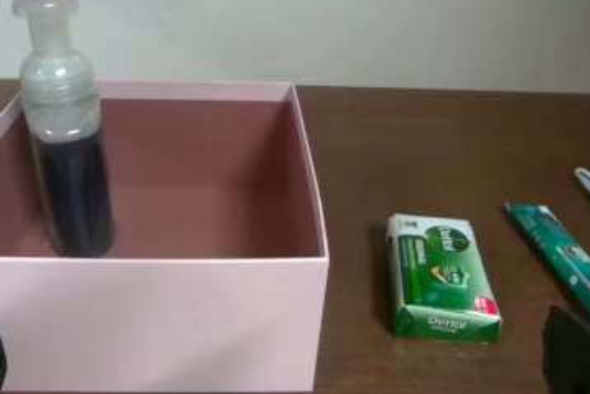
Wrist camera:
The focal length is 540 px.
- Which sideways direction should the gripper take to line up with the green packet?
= right
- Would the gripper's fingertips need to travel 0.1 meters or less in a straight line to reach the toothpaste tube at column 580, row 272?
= no
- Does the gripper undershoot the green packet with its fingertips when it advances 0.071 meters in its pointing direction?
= yes
